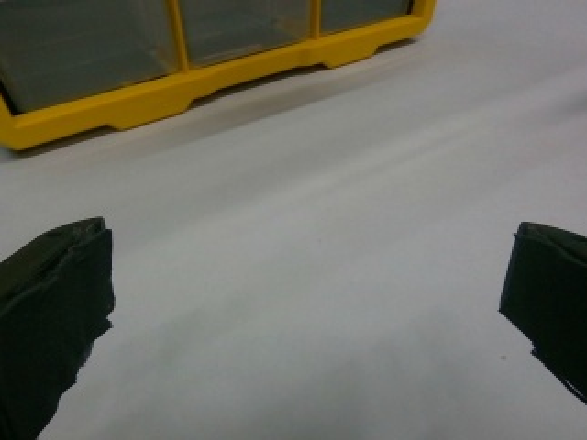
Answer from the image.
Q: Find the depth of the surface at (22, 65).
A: Roughly 9.2 in
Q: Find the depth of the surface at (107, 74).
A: Roughly 10.4 in
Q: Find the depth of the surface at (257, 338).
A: Roughly 6.2 in
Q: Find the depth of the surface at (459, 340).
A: Roughly 6.3 in
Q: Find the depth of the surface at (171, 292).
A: Roughly 6.9 in
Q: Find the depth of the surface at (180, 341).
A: Roughly 6.2 in
